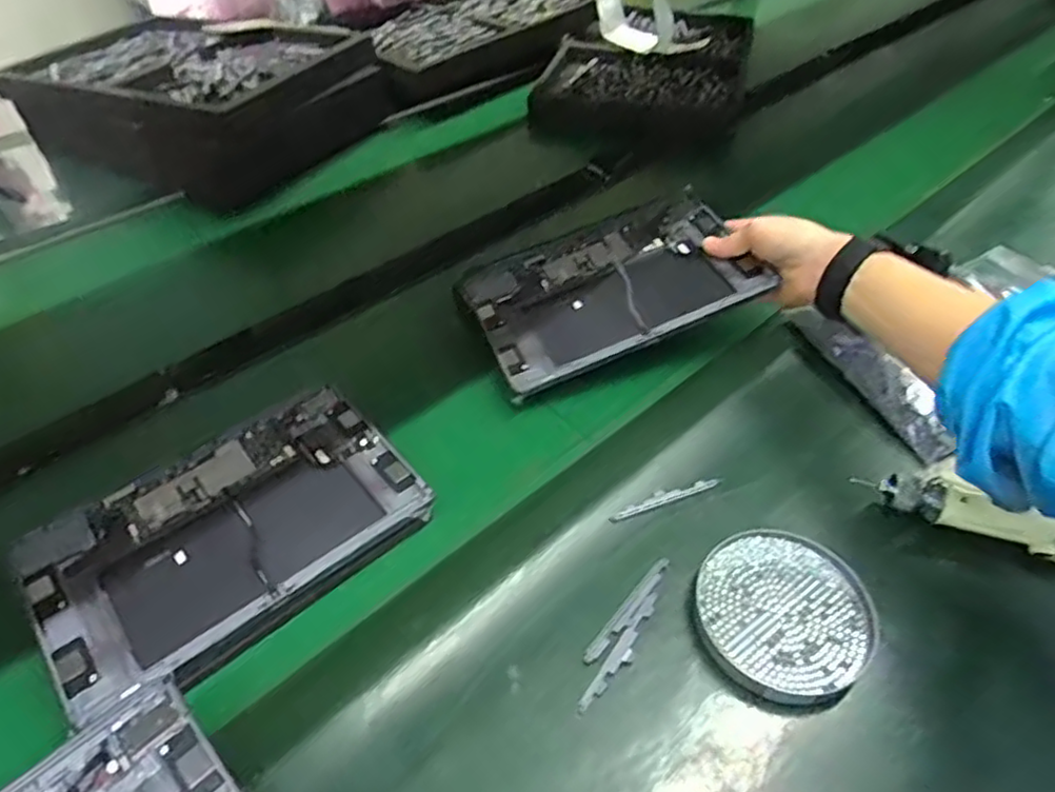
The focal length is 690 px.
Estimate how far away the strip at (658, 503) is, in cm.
53.2
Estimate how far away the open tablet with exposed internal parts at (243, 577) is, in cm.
49.5
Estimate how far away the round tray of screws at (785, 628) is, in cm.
46.8
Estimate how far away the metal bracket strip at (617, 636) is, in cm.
47.1
